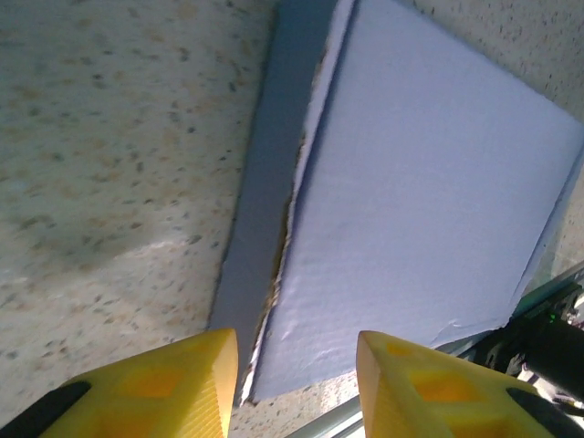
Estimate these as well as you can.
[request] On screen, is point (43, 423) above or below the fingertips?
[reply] In the 2D image, point (43, 423) is below the fingertips.
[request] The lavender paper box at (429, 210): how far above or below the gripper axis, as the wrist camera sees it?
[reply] Estimate: 11 mm up.
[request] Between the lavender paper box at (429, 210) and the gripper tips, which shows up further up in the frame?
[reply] The lavender paper box at (429, 210) is further up in the frame.
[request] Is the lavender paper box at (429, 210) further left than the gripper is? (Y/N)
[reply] N
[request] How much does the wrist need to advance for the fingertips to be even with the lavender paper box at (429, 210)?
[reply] 62 mm along the approach axis.
